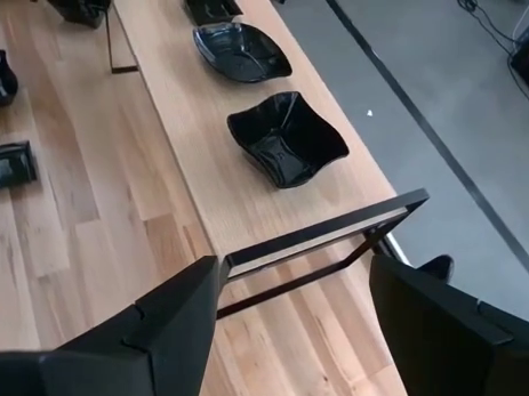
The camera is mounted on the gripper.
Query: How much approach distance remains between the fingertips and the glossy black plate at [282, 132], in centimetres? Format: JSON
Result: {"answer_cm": 27.4}
